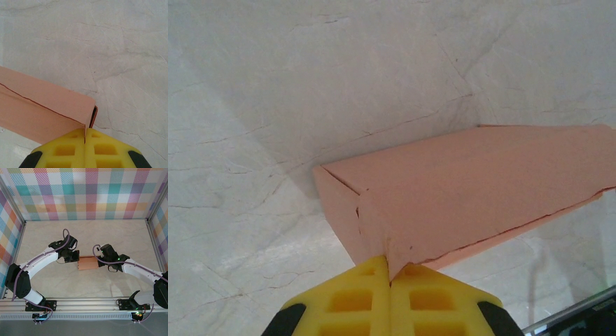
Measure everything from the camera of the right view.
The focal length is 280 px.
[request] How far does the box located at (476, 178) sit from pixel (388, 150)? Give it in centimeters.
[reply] Approx. 10.4 cm
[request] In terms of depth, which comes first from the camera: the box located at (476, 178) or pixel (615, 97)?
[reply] The box located at (476, 178)
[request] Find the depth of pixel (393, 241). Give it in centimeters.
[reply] Approx. 7.9 cm
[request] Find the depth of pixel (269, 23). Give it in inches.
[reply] Approx. 6.6 in
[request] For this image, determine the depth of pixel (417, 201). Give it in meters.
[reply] Approx. 0.091 m
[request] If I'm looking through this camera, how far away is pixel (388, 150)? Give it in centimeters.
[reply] Approx. 20.0 cm
